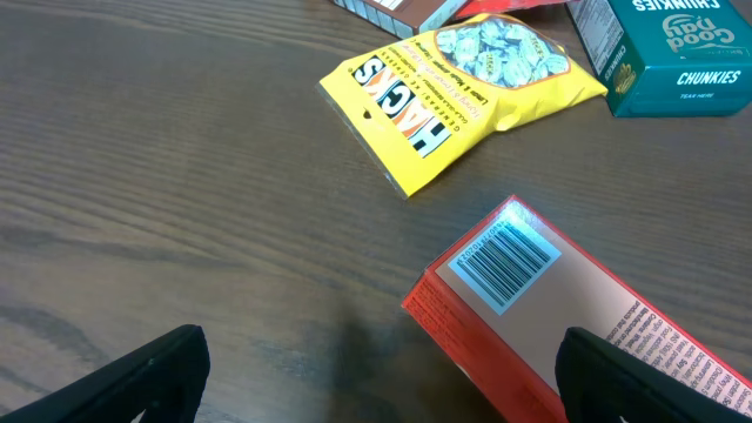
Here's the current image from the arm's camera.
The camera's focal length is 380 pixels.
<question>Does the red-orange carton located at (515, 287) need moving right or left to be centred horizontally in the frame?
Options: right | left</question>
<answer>left</answer>
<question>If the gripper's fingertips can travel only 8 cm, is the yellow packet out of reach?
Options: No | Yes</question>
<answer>Yes</answer>
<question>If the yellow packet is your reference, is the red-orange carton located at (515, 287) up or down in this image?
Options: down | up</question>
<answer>down</answer>
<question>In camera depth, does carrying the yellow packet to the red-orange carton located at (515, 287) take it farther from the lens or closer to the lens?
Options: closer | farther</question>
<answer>closer</answer>
